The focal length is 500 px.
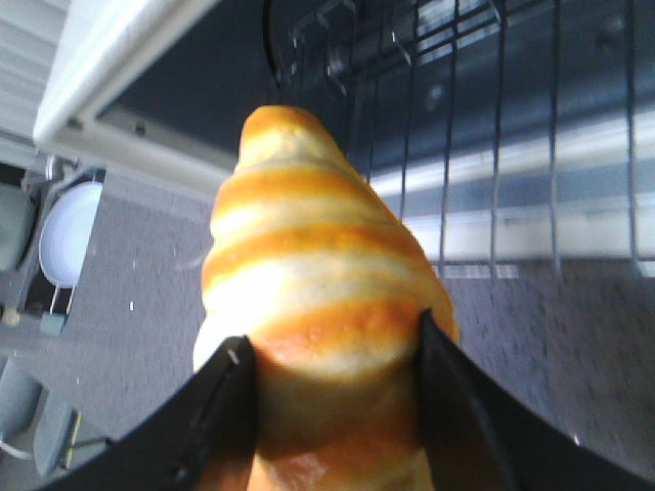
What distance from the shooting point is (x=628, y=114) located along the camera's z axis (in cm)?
21.5

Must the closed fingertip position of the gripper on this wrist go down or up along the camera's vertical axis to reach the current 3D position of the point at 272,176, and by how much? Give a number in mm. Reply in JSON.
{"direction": "up", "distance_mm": 45}

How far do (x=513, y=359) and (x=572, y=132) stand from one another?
11.1cm

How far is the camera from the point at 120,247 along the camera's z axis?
2.597 feet

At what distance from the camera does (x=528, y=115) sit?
0.252m

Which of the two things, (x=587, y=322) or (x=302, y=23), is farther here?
(x=302, y=23)

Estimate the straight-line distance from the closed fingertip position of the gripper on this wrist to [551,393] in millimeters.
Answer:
153

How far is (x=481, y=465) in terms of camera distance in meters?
0.068

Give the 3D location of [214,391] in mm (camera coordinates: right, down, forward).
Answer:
(-18, 26, 84)

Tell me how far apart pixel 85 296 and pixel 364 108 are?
71.3 centimetres

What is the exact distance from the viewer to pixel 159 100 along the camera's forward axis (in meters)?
0.266

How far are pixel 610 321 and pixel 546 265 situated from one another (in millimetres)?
38

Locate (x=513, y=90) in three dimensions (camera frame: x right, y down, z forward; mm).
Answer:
(98, -74, 262)

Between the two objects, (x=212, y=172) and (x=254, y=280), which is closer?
(x=254, y=280)

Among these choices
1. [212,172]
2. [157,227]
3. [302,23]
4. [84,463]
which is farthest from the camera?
[157,227]

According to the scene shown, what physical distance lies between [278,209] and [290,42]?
25.2 centimetres

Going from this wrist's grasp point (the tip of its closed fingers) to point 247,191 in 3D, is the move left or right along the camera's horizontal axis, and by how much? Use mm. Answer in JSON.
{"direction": "left", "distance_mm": 20}

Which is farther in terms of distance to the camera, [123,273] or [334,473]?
[123,273]

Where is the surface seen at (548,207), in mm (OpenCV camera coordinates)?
(108, -13, 245)

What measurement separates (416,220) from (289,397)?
0.218 metres

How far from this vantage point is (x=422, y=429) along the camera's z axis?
0.078 m

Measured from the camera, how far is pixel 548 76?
248 mm

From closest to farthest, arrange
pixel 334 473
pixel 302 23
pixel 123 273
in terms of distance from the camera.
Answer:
pixel 334 473
pixel 302 23
pixel 123 273

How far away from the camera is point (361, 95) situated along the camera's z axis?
34.3 centimetres

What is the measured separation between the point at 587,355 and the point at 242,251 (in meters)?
0.181

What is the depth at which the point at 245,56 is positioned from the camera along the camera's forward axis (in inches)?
12.27

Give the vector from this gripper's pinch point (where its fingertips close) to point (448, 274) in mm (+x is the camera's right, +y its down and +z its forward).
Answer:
(67, -9, 169)
